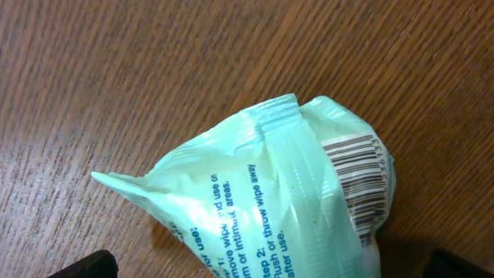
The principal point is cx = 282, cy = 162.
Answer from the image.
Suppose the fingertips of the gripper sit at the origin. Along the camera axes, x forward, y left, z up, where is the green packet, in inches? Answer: (-1.3, 0.1, 1.1)
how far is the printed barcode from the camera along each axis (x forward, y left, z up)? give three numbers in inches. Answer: (2.7, -0.7, 0.1)
